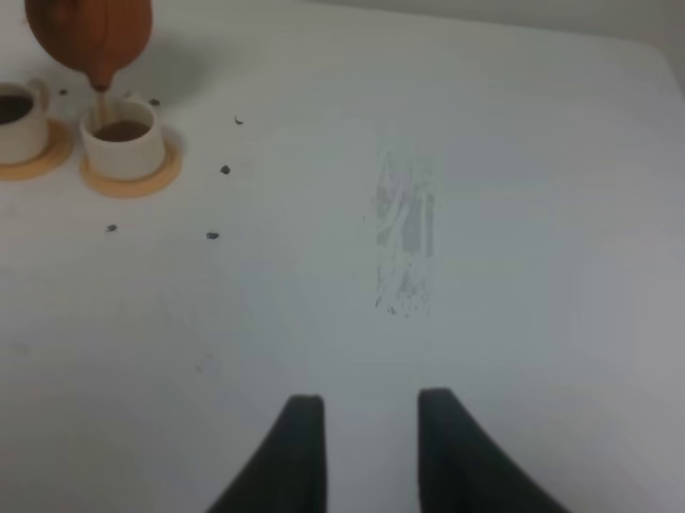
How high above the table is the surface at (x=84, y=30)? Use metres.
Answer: It's 0.115 meters up.
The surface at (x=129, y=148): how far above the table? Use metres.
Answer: It's 0.039 meters up.
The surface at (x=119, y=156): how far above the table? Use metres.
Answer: Its height is 0.033 meters.
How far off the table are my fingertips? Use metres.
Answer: The drop is 0.243 meters.
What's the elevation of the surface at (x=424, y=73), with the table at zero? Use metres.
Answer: It's 0.000 meters up.
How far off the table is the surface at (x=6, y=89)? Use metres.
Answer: It's 0.043 meters up.
